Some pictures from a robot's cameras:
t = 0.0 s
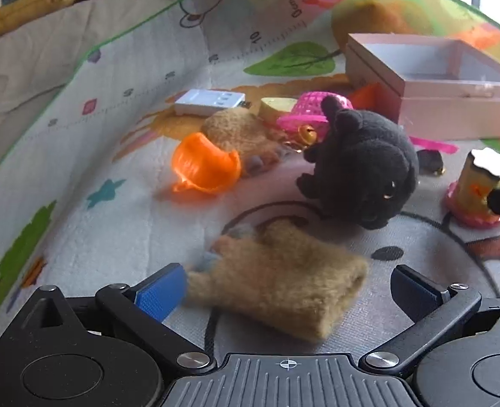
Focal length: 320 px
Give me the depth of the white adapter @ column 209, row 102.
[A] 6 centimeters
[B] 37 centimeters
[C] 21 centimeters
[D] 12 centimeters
B
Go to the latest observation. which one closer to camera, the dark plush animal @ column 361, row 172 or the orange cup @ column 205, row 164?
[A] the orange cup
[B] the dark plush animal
B
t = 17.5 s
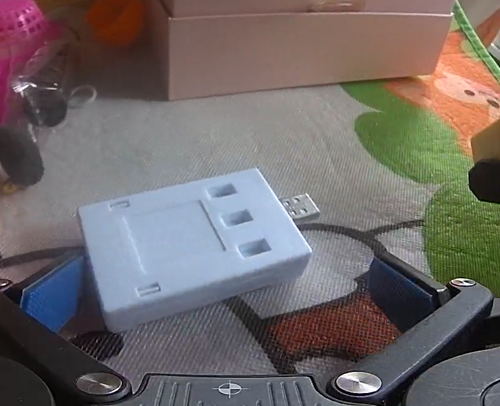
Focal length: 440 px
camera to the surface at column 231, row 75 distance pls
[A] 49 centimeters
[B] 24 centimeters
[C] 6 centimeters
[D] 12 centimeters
B
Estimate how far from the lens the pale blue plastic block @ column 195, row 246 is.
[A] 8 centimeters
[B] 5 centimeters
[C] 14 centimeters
C
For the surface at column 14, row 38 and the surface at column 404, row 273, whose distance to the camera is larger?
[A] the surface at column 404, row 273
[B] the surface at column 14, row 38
B
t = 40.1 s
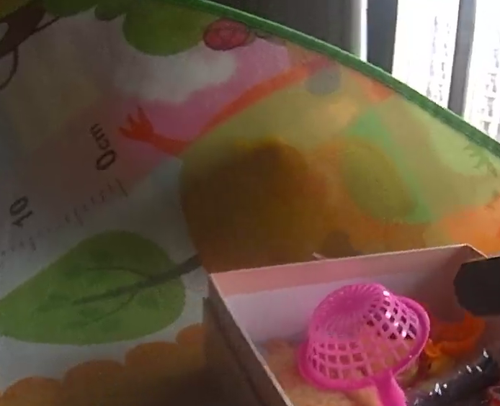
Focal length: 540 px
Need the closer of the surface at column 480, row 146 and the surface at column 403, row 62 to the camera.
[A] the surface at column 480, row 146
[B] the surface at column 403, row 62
A
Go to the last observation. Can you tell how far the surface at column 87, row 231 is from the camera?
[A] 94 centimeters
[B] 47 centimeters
B
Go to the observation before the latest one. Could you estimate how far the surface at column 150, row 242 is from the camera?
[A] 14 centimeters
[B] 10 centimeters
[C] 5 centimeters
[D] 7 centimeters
A
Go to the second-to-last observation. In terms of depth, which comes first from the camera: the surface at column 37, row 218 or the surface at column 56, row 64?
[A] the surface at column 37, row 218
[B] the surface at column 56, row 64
A
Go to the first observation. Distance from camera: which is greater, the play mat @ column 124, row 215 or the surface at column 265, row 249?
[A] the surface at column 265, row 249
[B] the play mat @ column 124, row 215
B
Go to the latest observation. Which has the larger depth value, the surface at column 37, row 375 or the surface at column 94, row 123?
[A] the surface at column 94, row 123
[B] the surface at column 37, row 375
A
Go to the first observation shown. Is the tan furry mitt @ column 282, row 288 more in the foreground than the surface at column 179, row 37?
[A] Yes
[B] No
A
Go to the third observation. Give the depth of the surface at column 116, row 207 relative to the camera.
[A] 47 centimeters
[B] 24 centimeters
A
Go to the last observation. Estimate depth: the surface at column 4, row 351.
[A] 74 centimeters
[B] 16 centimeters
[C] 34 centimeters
C
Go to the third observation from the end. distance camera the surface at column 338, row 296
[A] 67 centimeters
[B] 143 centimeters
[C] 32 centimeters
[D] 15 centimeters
D
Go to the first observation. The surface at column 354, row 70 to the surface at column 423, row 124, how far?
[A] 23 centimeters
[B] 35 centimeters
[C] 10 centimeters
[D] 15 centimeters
D
